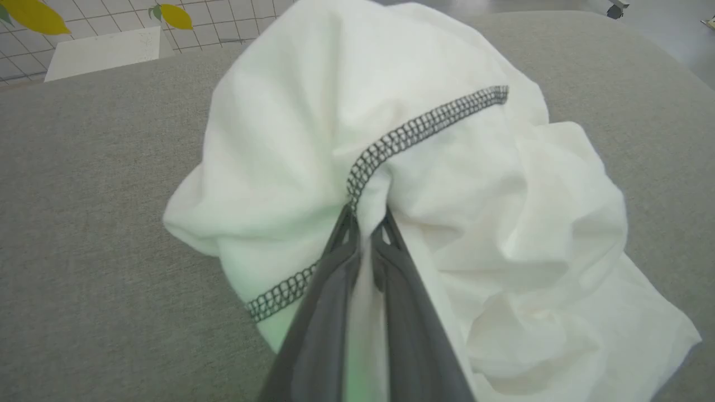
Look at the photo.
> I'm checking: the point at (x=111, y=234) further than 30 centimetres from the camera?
no
